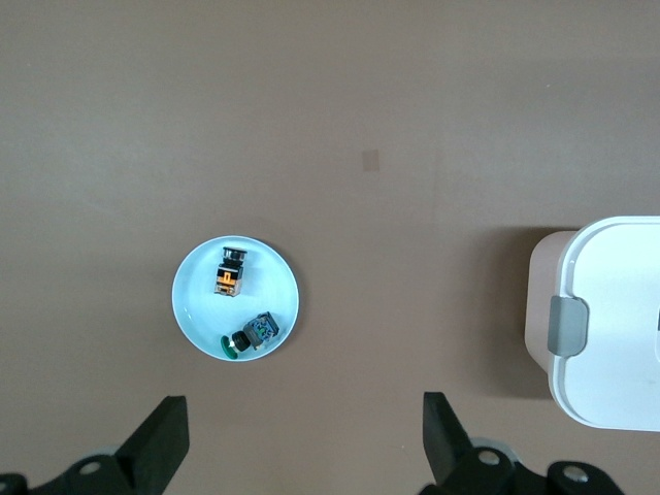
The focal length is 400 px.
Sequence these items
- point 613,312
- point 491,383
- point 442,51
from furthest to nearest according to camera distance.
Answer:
1. point 491,383
2. point 442,51
3. point 613,312

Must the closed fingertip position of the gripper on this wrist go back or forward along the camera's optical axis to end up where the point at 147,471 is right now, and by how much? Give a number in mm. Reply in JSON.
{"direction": "back", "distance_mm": 47}

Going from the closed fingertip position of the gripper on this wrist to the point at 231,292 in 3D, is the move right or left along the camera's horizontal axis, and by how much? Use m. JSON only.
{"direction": "left", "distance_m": 0.131}

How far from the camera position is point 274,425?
0.613 metres

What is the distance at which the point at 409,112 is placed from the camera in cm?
55.9

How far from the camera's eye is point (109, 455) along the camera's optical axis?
111mm

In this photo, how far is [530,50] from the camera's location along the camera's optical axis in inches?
21.40

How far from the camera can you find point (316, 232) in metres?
0.581

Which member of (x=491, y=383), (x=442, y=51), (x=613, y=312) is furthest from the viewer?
(x=491, y=383)

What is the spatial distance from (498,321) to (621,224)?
0.215 meters

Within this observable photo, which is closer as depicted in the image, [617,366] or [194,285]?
[617,366]

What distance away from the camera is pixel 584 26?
53.8 centimetres

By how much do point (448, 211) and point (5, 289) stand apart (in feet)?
2.222

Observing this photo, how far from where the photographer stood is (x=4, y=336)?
0.616 m

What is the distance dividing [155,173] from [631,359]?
25.48 inches

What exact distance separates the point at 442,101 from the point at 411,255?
0.720 ft

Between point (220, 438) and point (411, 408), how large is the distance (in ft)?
0.986

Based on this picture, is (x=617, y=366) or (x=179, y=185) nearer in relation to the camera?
(x=617, y=366)

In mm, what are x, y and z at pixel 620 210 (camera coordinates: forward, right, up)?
(560, 406, 58)

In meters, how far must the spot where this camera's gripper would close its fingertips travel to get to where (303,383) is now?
0.462

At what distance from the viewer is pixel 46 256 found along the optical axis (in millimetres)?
600

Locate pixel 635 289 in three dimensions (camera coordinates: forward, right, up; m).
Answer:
(0.427, 0.326, -0.040)

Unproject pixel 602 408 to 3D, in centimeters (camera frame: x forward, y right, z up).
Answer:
(43.9, 29.9, -17.4)

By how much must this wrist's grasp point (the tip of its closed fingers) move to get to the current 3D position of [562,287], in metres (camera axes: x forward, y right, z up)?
(0.275, 0.264, 0.023)

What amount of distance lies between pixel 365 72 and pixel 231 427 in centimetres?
56.4

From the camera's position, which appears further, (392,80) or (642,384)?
(392,80)

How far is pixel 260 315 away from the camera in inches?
23.14
